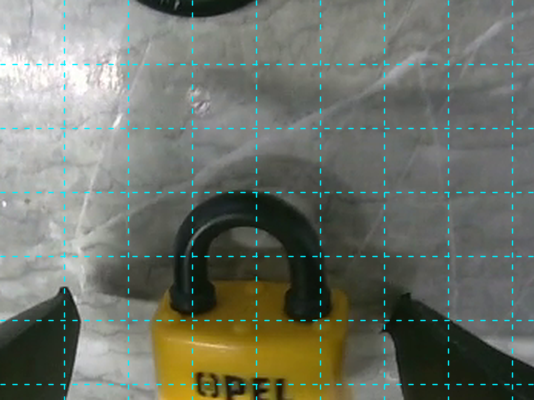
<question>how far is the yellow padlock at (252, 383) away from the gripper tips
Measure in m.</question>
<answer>0.02 m</answer>
